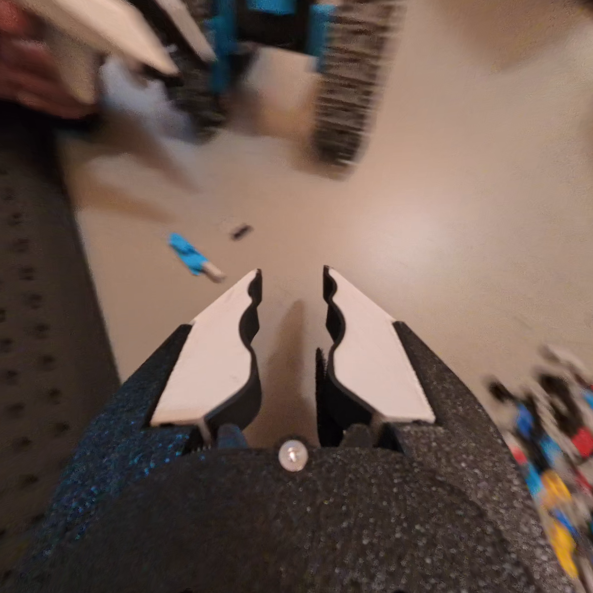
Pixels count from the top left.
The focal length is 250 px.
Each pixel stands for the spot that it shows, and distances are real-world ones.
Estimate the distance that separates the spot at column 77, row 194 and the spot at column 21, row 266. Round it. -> 7 cm.
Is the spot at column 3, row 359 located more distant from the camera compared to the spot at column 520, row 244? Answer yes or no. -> No.
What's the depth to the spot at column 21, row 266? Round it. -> 17 cm.
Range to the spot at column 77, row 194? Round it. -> 20 cm.
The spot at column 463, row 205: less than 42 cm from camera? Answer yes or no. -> Yes.
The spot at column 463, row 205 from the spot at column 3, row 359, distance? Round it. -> 34 cm.
